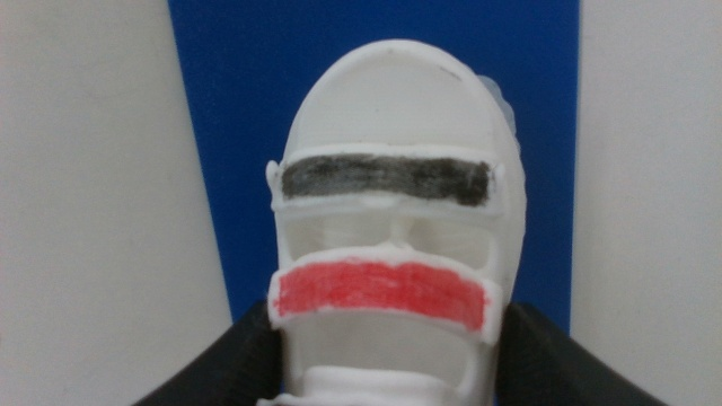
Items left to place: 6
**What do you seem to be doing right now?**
Gripping a small sandal-like object

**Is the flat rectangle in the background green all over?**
No, the flat rectangle is blue, not green.

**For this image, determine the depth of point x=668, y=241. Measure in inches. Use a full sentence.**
From the viewpoint of this photo, point x=668, y=241 is 5.9 inches away.

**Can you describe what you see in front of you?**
A white object shaped like a small sandal, with one black band and one red band across it, is between two dark gripper fingers. Behind it is a flat blue rectangle on a pale surface.

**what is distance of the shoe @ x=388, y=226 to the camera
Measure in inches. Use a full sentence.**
The photo places the shoe @ x=388, y=226 at a depth of 3.6 inches.

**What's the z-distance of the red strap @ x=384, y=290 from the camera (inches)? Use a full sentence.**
Relative to the camera, the red strap @ x=384, y=290 sits at a depth of 3.5 inches.

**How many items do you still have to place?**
I still have 6 items to place.

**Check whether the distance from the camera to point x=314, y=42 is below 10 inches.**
Yep

